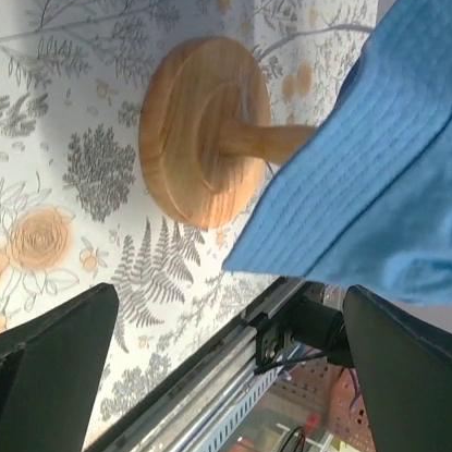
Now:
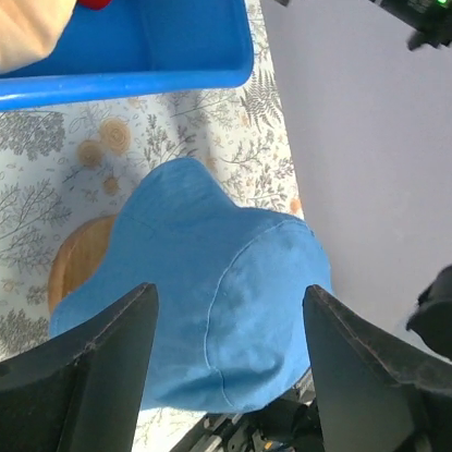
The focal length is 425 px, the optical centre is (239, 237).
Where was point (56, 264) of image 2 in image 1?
[157, 79]
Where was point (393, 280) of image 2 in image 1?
hidden
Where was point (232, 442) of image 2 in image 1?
[266, 337]
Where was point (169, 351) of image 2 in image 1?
[363, 204]
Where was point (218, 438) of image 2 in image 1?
[254, 330]
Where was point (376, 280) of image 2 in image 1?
hidden
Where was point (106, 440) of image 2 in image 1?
on the gripper
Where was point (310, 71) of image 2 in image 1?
out of view
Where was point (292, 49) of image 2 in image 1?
out of view
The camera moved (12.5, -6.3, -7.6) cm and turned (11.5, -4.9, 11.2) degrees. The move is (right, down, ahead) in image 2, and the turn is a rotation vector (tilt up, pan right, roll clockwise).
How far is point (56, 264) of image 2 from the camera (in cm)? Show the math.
In image 1: (157, 79)
Lens distortion: small
Corrected for the turn = (157, 79) rotated by (-11.5, 4.9, -11.2) degrees = (178, 186)
Shift in x = 178 - 56 = 122 px
Pixels from centre = 178 - 239 = -61 px
Depth = (focal length · move right - pixels from centre · move ahead) / shift = (425 · 12.5 - (-61) · (-7.6)) / 122 = (5312.5 - 463.6) / 122 = 4848.9 / 122 = 39.7 cm
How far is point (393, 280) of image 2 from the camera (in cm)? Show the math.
In image 1: hidden, so can't triangulate
Depth ≈ 81.1 cm
